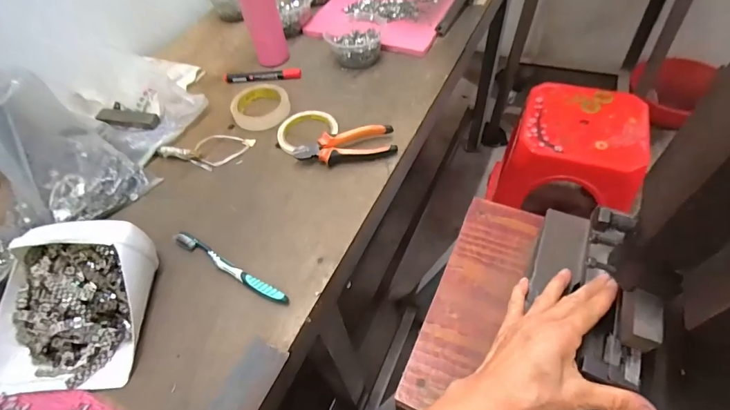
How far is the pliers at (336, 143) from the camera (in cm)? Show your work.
Opposite edges: (296, 147), (392, 132)
Physical size across the view ~ 14.7 cm
Size in the image = sqrt((392 - 296)**2 + (147 - 132)**2) = 97 px
Focal length ~ 390 px
Depth = focal length * physical size / size in the image = 390 * 14.7 / 97 = 59.1 cm
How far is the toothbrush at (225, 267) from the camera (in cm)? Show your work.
Opposite edges: (176, 235), (288, 303)
Physical size across the view ~ 16.4 cm
Size in the image = sqrt((288 - 176)**2 + (303 - 235)**2) = 131 px
Depth = focal length * physical size / size in the image = 390 * 16.4 / 131 = 48.8 cm
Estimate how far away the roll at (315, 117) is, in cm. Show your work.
Opposite edges: (277, 144), (334, 117)
Physical size across the view ~ 10.0 cm
Size in the image = sqrt((334 - 277)**2 + (144 - 117)**2) = 63 px
Depth = focal length * physical size / size in the image = 390 * 10.0 / 63 = 61.9 cm
